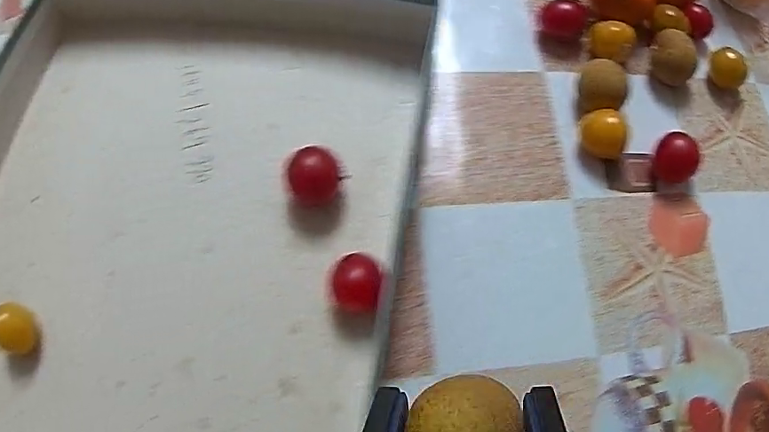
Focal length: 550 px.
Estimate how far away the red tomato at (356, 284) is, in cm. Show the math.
Real size ≈ 2.1 cm
Opposite edges: (355, 313), (358, 253)
Size in the image = √((358 − 355)² + (313 − 253)²) = 60 px
Distance = focal length × real size / size in the image = 550 × 2.1 / 60 = 19.2 cm
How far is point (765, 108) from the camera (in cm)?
26.1
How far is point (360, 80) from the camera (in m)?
0.23
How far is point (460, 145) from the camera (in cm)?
22.8
